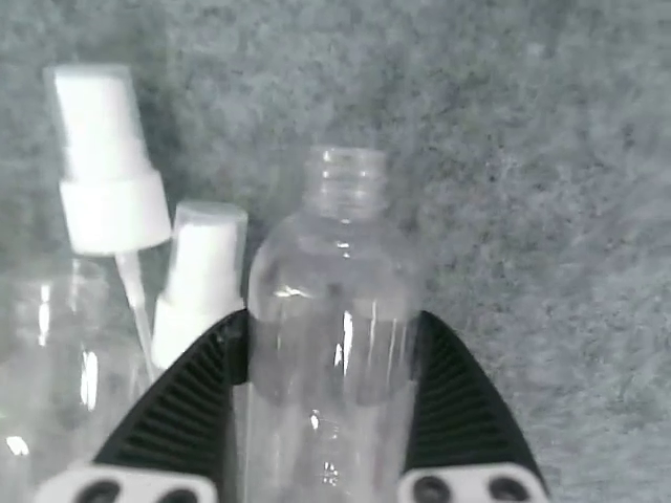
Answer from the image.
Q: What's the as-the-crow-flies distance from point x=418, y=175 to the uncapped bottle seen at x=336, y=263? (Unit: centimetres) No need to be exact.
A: 3
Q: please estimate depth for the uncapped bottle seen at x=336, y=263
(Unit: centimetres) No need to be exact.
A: 12
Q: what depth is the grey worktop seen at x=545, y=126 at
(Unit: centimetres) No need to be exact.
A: 13
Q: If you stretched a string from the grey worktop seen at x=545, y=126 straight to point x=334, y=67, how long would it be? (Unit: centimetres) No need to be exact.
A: 6
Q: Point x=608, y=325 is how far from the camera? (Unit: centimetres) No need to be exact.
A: 14
